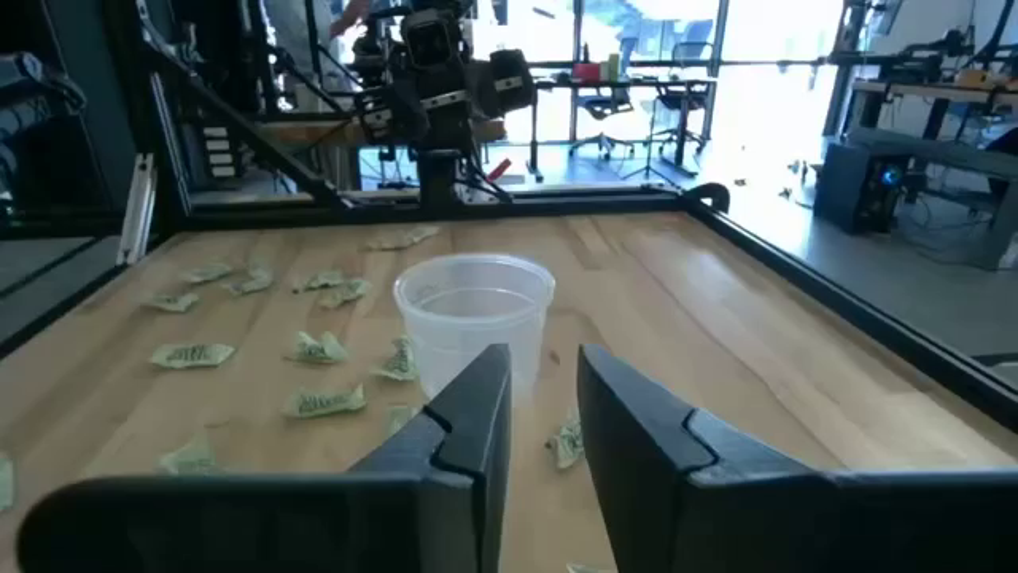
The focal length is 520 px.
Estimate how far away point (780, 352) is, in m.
0.42
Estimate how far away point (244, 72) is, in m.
2.50
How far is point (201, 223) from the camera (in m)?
0.70
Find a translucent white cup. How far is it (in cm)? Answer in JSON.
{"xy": [471, 296], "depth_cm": 39.3}
